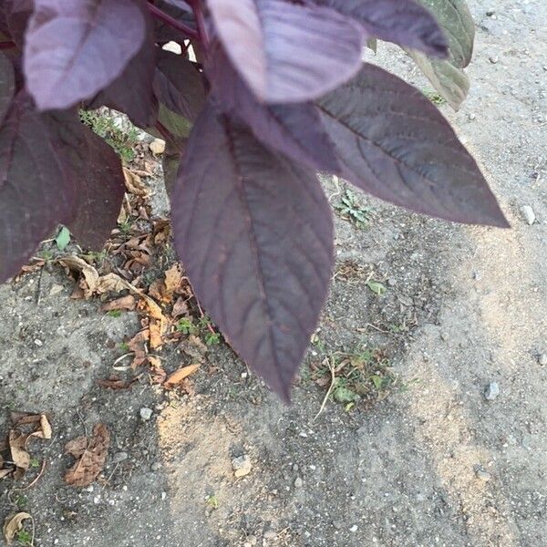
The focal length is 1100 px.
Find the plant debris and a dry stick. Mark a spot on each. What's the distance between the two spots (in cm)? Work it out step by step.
Plant debris: pixel (87, 457), depth ≈ 93.2 cm
Dry stick: pixel (329, 387), depth ≈ 99.7 cm
Offset in the image plane ≈ 21.4 cm
Depth offset = 99.7 - 93.2 = 6.5 cm
Straight-line distance = √(offset in the image plane² + depth offset²) = √(21.4² + 6.5²) = 22.4 cm
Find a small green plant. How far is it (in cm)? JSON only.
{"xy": [357, 376], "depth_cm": 100.8}
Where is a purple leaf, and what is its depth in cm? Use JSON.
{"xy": [253, 245], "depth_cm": 55.8}
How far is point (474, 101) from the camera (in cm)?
133.2
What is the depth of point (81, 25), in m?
0.528
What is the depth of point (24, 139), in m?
0.602
